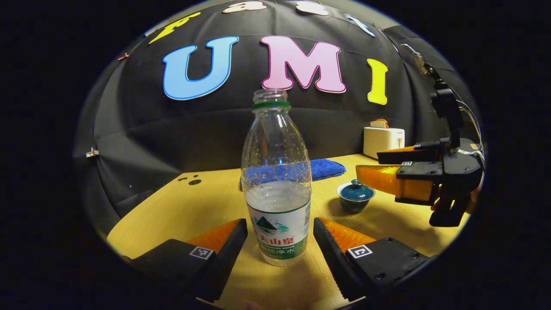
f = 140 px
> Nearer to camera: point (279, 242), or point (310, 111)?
point (279, 242)
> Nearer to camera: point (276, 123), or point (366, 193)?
point (276, 123)
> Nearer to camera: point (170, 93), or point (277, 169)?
point (277, 169)
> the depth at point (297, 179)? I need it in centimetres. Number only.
10.8
